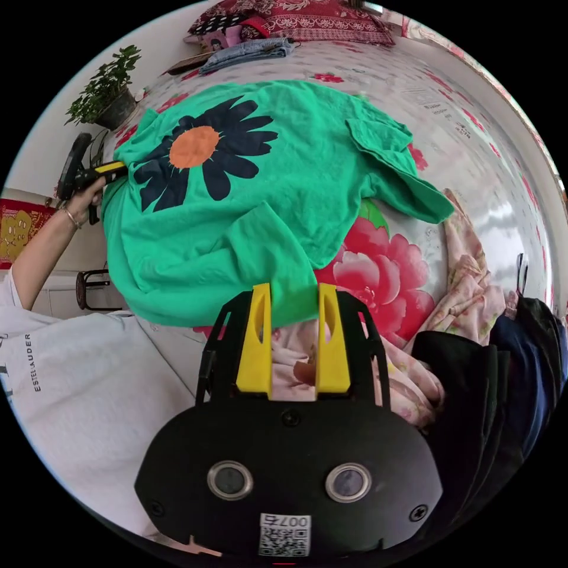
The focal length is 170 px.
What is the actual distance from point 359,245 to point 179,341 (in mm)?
342

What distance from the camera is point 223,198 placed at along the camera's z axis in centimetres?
23.9

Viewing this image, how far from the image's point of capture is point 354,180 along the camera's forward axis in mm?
218

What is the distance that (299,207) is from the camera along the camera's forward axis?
221 millimetres

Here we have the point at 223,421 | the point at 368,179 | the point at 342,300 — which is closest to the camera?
the point at 223,421

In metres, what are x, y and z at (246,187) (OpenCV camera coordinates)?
(-0.061, -0.162, 0.235)

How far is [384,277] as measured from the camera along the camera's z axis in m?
0.22

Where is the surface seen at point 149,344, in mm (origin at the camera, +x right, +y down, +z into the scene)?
(-282, 115, 267)

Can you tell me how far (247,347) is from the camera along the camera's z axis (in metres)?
0.07

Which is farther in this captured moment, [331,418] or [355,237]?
[355,237]

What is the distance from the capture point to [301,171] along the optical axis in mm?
229

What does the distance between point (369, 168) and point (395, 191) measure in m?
0.06

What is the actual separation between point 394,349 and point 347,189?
24.5 centimetres

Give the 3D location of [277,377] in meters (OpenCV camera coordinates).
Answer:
(-0.009, 0.110, 0.189)

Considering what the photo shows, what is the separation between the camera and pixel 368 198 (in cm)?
22.4

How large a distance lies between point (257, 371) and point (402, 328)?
248 millimetres

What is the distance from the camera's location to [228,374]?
6.3 cm

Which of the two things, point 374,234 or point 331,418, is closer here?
point 331,418

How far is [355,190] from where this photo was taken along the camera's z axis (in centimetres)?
21.6

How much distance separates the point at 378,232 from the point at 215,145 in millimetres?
350

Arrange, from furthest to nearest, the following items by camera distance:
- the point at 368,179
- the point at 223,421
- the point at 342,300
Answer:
the point at 368,179
the point at 342,300
the point at 223,421

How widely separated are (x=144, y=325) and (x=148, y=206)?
25.2 cm
